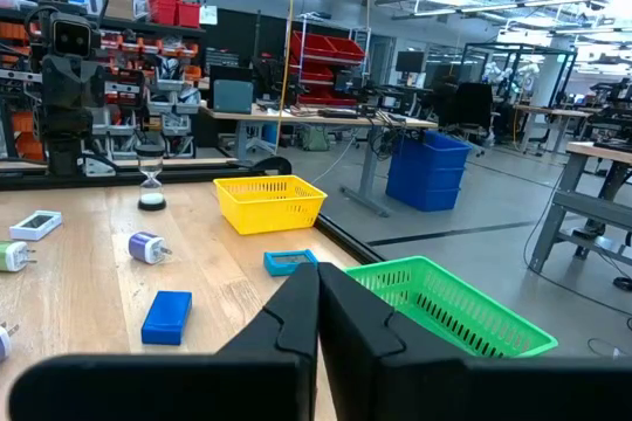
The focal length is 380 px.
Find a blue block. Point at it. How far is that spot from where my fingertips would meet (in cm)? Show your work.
Where the fingertips would meet: pixel (315, 276), depth ~ 10.9 cm
Blue block: pixel (165, 321), depth ~ 34.3 cm
Ahead = object depth - fingertip depth = 34.3 - 10.9 = 23.4 cm
Right of the fingertips ~ -11.3 cm
Down from the fingertips ~ 8.0 cm
Distance = sqrt(ahead**2 + right**2 + down**2) = sqrt(23.4**2 + (-11.3)**2 + 8.0**2) = 27.2 cm
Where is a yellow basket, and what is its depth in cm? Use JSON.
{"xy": [267, 204], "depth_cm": 55.1}
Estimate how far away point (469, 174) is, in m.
4.303
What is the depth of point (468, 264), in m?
2.291
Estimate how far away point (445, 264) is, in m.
2.265
